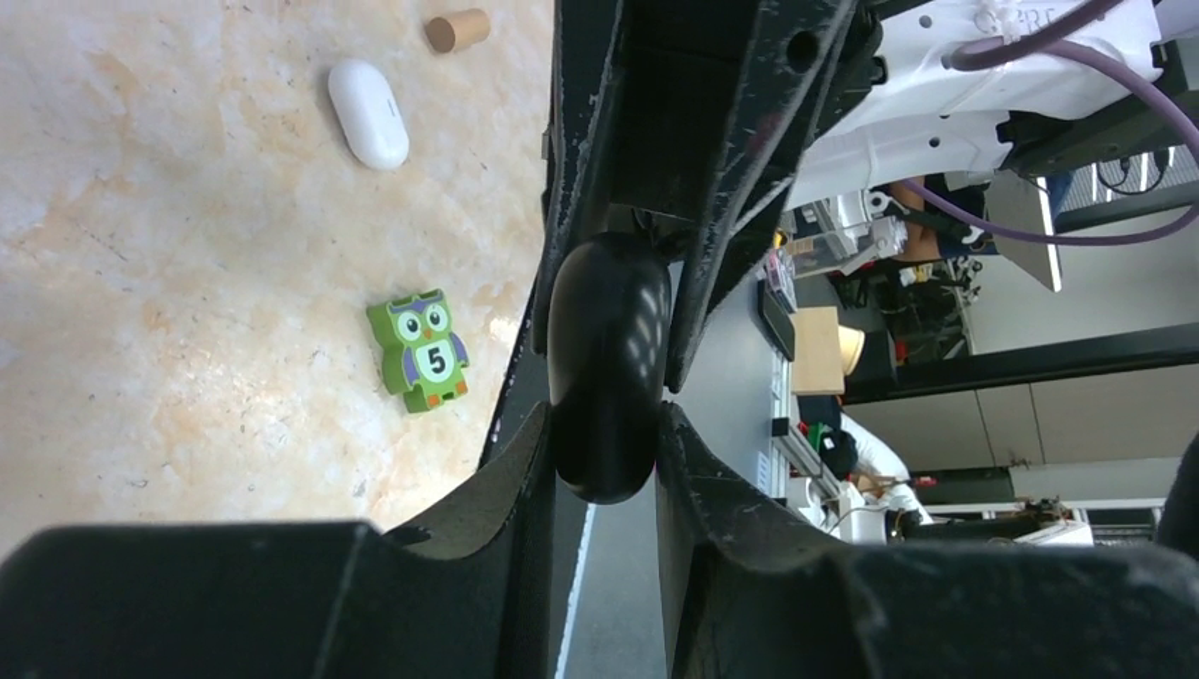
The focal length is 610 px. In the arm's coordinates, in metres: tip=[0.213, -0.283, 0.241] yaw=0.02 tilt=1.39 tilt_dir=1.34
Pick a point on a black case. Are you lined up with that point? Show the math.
Black case: at (608, 368)
Where the gripper would land if it went straight down: (205, 495)
Gap right in the picture ≈ -0.031 m (measured in the arm's xy plane; from this camera angle, the point appears right of the landing spot)
Gap up in the picture ≈ 0.000 m
Picture right, in the arm's axes = (cos(yaw), sin(yaw)) = (cos(0.02), sin(0.02)) = (1.000, 0.020)
Picture up, in the arm's axes = (-sin(yaw), cos(yaw)) = (-0.020, 1.000)
Move = gap right * picture right + gap up * picture up = -0.031 * (1.000, 0.020) + 0.000 * (-0.020, 1.000) = (-0.031, -0.001) m
Goal = tip + move = (0.213, -0.283) + (-0.031, -0.001) = (0.182, -0.284) m
Length of the move = sqrt((-0.031)^2 + (-0.001)^2) = 0.031 m
Lined up (within 0.02 m)? 0.031 >= 0.02, so no
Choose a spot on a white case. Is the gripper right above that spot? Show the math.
White case: at (368, 113)
Where the gripper would land if it went straight down: (205, 495)
Gap right in the picture ≈ 0.026 m
Gap up in the picture ≈ 0.226 m
Picture right, in the arm's axes = (cos(yaw), sin(yaw)) = (cos(0.02), sin(0.02)) = (1.000, 0.020)
Picture up, in the arm's axes = (-sin(yaw), cos(yaw)) = (-0.020, 1.000)
Move = gap right * picture right + gap up * picture up = 0.026 * (1.000, 0.020) + 0.226 * (-0.020, 1.000) = (0.021, 0.227) m
Goal = tip + move = (0.213, -0.283) + (0.021, 0.227) = (0.234, -0.056) m
Length of the move = sqrt(0.021^2 + 0.227^2) = 0.228 m
Lined up (within 0.02 m)? 0.228 >= 0.02, so no
